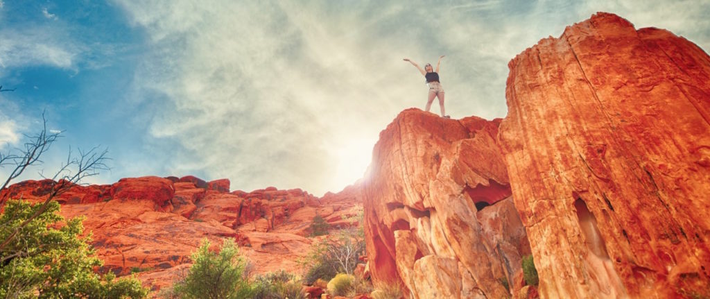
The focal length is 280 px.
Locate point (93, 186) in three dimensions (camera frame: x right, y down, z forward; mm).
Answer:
(-46768, 6708, 49344)

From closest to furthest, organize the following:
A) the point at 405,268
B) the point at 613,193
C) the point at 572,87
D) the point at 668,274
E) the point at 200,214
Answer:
the point at 668,274 → the point at 613,193 → the point at 572,87 → the point at 405,268 → the point at 200,214

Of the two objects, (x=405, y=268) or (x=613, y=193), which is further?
(x=405, y=268)

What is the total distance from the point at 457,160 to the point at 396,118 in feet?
15.4

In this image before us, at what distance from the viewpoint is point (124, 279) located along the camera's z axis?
13.3m

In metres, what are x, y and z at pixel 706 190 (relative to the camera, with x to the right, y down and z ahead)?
(6.25, 0.73, 4.89)

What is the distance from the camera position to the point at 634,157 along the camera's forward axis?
5.82 metres

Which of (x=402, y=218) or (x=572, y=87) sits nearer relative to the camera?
(x=572, y=87)

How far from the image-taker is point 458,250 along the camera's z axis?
396 inches

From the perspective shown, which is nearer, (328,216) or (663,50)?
(663,50)

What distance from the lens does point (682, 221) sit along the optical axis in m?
4.96

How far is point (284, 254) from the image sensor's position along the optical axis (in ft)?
110

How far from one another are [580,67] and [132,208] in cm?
5538

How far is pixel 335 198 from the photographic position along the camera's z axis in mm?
77938

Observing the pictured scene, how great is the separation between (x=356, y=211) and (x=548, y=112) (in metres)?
47.6

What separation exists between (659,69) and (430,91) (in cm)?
854

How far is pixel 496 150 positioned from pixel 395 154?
184 inches

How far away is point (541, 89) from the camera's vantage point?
793 cm

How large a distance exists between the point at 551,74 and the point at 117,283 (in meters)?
19.1

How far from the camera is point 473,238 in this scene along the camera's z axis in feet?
33.2

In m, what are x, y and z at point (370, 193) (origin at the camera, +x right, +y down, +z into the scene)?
(0.95, 2.65, 16.73)

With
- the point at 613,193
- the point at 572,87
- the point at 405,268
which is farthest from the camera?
the point at 405,268

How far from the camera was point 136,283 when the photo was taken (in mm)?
13078
